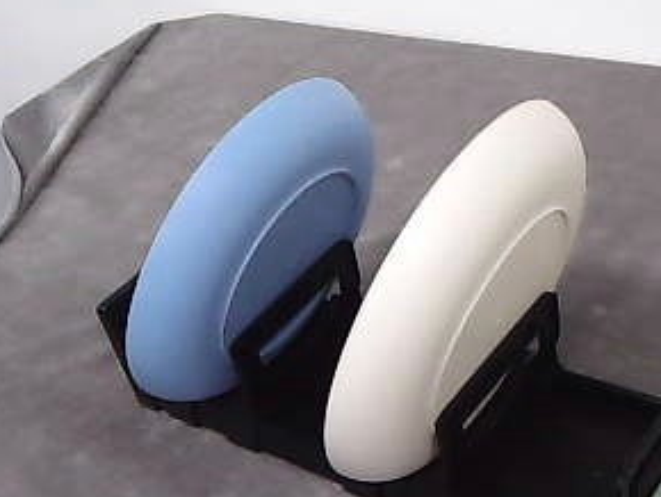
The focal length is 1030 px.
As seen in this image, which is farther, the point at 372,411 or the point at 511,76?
the point at 511,76

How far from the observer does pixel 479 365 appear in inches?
19.29

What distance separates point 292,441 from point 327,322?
88mm

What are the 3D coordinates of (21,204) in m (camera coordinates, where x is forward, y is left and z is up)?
(0.894, 0.263, 0.037)

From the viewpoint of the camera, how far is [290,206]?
53.2 centimetres

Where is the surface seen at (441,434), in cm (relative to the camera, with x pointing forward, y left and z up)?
(47.8, -5.2, -8.7)

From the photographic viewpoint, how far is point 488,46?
95.5 cm

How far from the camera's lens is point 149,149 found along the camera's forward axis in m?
0.936

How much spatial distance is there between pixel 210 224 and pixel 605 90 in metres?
0.463

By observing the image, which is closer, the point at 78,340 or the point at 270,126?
the point at 270,126

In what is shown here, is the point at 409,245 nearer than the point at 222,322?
Yes

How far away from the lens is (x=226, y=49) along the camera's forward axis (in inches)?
42.70

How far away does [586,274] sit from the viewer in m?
0.654

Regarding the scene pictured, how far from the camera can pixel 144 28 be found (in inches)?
49.93

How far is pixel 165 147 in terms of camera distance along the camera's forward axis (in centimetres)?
93.3

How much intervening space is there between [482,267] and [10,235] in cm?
53.9

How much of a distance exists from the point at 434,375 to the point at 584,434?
0.437ft

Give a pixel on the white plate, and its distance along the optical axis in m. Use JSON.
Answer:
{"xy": [463, 288], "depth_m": 0.432}
